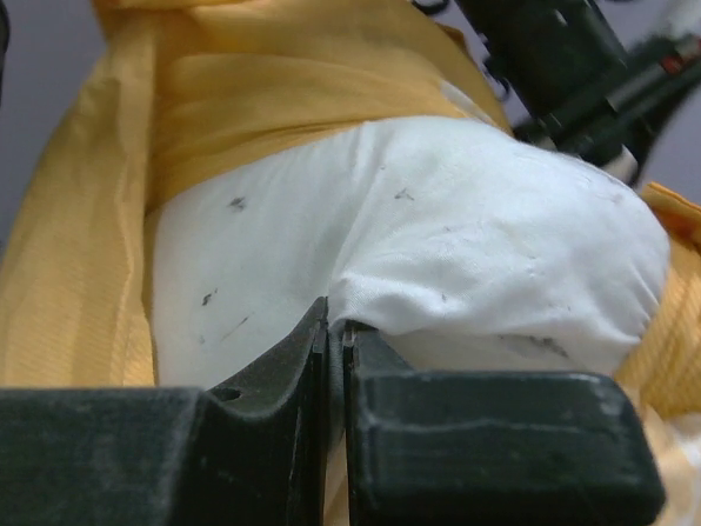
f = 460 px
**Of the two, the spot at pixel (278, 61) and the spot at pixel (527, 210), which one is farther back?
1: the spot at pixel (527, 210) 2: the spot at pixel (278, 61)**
2

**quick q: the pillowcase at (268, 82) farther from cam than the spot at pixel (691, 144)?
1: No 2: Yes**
1

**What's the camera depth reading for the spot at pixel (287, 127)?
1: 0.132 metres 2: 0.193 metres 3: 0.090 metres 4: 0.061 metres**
2

